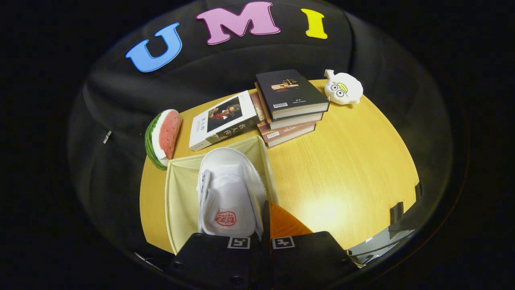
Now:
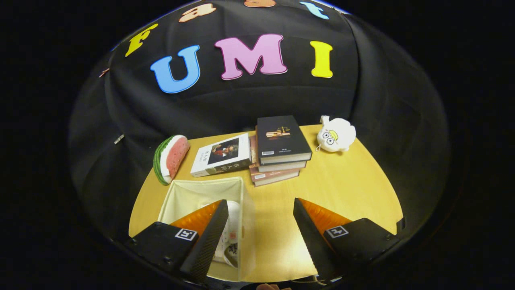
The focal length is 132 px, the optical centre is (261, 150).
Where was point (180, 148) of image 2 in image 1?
[171, 123]
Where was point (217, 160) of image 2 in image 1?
[217, 125]
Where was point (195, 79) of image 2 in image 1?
[176, 51]
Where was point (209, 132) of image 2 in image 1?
[202, 100]
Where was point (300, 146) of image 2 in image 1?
[314, 96]
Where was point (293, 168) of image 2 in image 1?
[310, 122]
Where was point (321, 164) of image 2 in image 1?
[334, 118]
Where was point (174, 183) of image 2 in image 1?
[171, 163]
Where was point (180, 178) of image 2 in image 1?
[178, 156]
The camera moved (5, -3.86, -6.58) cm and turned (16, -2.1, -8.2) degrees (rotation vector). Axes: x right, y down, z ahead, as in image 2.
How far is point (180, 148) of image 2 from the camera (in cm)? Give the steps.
Match in image 1: (171, 123)
Lens distortion: too large to triangulate
Depth ≈ 55.2 cm
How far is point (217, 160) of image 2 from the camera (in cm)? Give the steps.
Match in image 1: (217, 125)
Lens distortion: small
Corrected for the turn = (217, 125) rotated by (-16, 2.1, 8.2) degrees = (224, 157)
Disparity in x = 224 - 217 = 7 px, too small to triangulate
Depth ≈ 48.2 cm
